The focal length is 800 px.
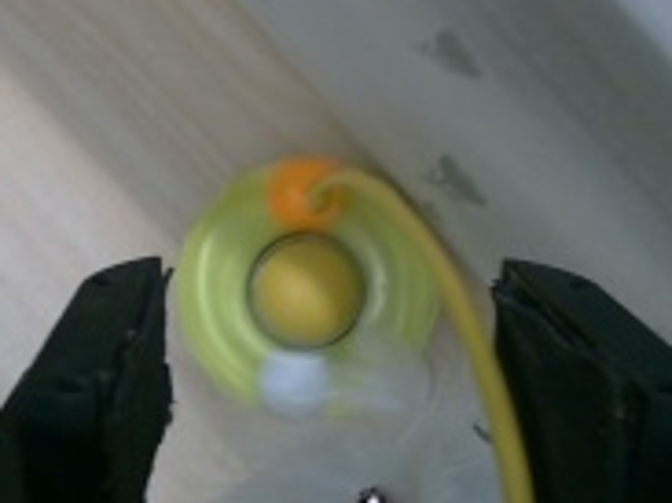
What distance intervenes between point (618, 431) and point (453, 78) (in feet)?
0.36

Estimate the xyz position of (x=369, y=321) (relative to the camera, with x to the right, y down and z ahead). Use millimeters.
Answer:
(10, 23, 262)

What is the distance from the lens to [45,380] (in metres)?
0.07

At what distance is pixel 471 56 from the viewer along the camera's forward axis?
0.513ft

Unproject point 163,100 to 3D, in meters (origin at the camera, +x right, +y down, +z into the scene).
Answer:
(-0.067, -0.058, 0.305)

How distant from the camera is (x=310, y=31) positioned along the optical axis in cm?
24.2

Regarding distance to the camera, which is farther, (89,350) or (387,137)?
(387,137)

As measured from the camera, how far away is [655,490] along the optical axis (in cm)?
7.5

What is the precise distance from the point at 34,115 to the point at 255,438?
0.500 ft

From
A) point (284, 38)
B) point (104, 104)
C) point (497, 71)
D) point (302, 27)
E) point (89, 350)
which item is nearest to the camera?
point (89, 350)

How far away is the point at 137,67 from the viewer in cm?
30.4

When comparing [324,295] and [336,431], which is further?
[336,431]

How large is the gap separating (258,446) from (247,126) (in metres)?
0.12

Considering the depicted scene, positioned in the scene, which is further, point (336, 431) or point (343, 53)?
point (336, 431)

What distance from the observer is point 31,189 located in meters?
0.30

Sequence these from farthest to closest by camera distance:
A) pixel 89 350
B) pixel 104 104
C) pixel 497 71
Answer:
pixel 104 104
pixel 497 71
pixel 89 350

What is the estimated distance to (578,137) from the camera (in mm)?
146

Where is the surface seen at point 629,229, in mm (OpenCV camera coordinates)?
(55, -4, 156)

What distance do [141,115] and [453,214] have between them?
127 millimetres

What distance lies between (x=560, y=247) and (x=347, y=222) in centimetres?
8.3

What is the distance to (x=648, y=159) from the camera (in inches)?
5.26

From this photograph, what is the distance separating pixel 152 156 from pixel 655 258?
0.662 ft

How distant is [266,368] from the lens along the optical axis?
0.26m
